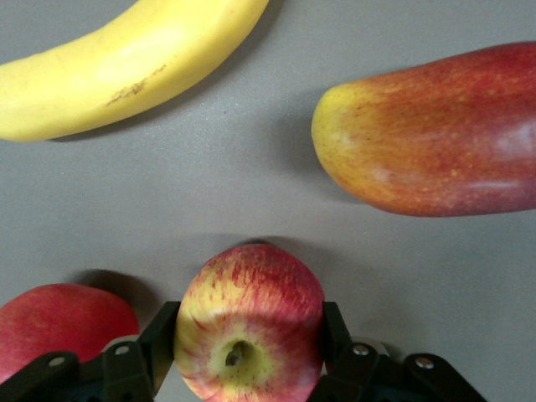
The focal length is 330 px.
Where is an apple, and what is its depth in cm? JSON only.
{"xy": [248, 331], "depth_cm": 12.7}
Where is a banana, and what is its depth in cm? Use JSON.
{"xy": [101, 79], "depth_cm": 13.7}
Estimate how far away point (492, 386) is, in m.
0.189
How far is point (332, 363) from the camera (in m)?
0.121
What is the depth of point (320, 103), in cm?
13.6
